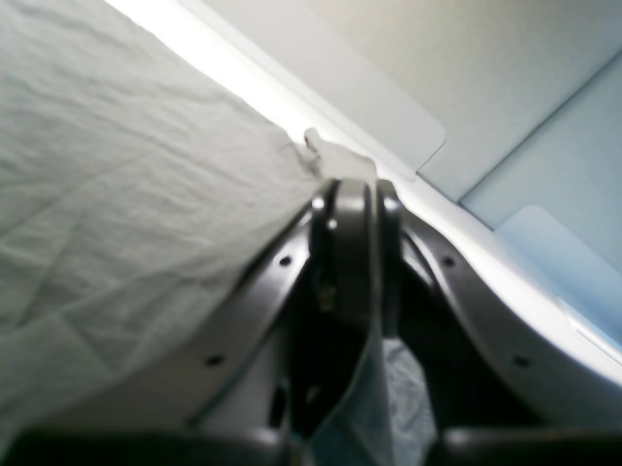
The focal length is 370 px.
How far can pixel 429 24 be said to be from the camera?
1.878 feet

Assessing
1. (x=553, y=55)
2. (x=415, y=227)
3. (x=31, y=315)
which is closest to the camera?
(x=415, y=227)

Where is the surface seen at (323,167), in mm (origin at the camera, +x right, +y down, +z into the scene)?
(18, -86, 487)

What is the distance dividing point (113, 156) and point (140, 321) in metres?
0.142

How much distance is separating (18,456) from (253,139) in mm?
424

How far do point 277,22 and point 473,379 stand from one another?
2.230ft

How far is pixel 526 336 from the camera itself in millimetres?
61

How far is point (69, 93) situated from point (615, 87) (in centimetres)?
74.1

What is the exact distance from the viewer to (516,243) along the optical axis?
2.404 ft

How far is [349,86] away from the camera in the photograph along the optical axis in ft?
2.141

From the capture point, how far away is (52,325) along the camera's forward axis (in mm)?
210

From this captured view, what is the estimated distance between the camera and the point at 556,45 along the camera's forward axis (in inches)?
21.31

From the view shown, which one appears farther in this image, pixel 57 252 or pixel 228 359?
pixel 57 252

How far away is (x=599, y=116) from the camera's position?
22.77 inches

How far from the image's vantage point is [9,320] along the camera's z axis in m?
0.201

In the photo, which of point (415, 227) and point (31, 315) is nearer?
point (415, 227)

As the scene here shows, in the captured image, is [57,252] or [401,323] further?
[57,252]

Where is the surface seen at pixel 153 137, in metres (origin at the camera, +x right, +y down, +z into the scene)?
(-0.136, -0.084, 0.350)

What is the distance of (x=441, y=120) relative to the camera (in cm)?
64.6

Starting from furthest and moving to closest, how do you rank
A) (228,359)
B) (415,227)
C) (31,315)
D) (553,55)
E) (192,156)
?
(553,55)
(192,156)
(31,315)
(415,227)
(228,359)

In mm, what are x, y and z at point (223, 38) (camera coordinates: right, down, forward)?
(-130, -295, 586)

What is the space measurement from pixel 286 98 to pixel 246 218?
1.008 ft

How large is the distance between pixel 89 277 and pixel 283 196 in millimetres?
202
